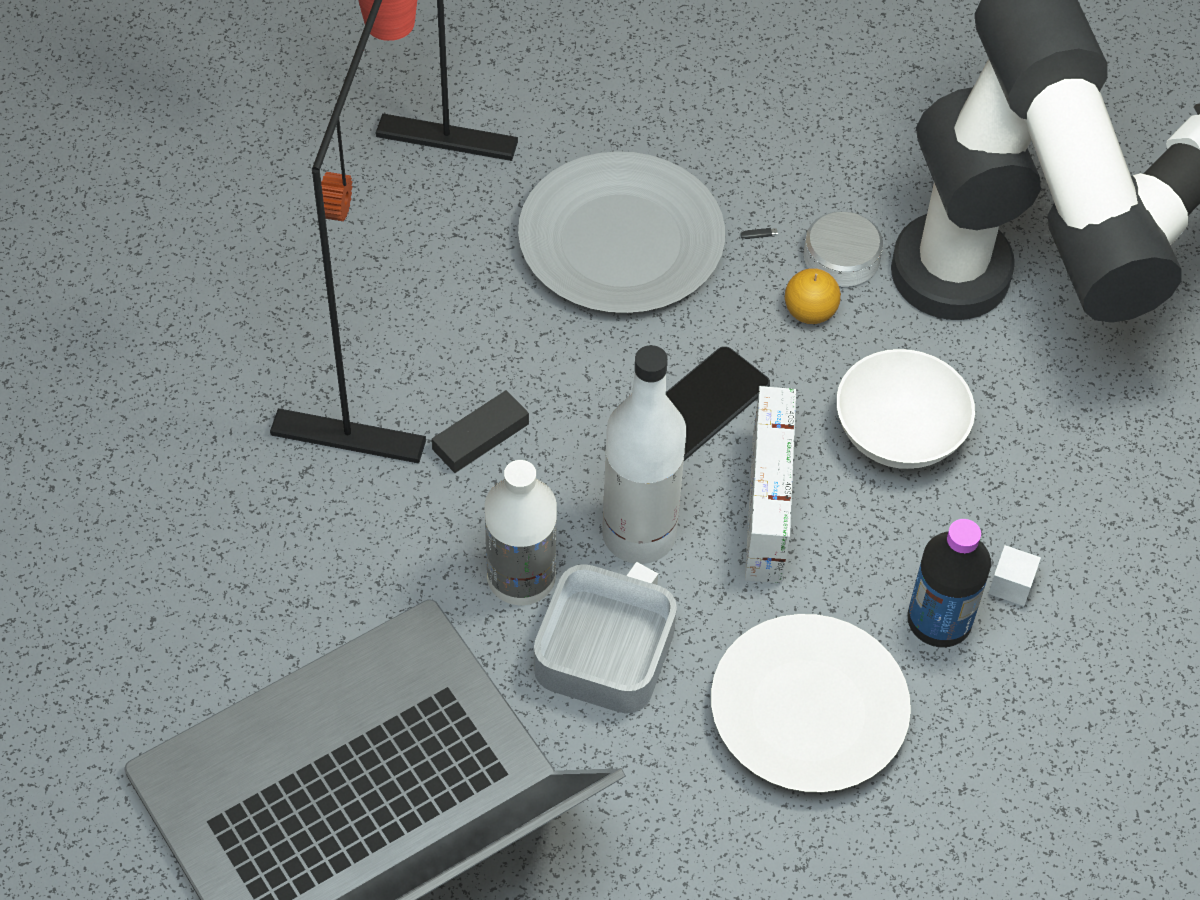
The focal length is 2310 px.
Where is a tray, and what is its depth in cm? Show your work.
Location: (604, 638)
Edge pixels: (584, 701), (623, 575)
Apparent size = √((623 - 584)² + (701 - 575)²) = 132 px
Real size ≈ 13.3 cm
Distance = focal length · real size / apparent size = 2310 · 13.3 / 132 = 232.8 cm
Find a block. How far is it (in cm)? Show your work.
Location: (480, 431)
Edge pixels: (440, 457), (520, 404)
Apparent size = √((520 - 440)² + (457 - 404)²) = 96 px
Real size ≈ 10.4 cm
Distance = focal length · real size / apparent size = 2310 · 10.4 / 96 = 250.2 cm
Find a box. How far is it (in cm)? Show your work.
Location: (771, 485)
Edge pixels: (766, 581), (776, 387)
Apparent size = √((776 - 766)² + (581 - 387)²) = 194 px
Real size ≈ 19.8 cm
Distance = focal length · real size / apparent size = 2310 · 19.8 / 194 = 235.8 cm
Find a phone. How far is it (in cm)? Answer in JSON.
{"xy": [715, 395], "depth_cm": 245.0}
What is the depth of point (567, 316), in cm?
251.4
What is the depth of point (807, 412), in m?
2.450
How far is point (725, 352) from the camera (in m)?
2.482
